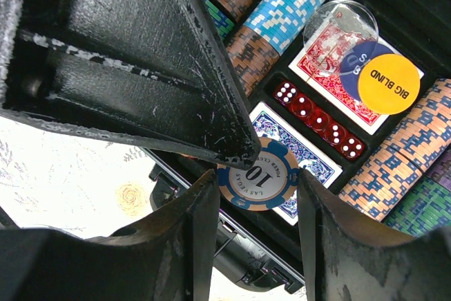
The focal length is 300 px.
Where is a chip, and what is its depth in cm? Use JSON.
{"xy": [257, 189], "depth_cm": 14.3}
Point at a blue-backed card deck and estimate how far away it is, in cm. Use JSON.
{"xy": [274, 128], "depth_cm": 25.2}
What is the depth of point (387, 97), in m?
0.235
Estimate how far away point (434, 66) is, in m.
0.232
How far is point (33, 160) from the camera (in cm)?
29.8
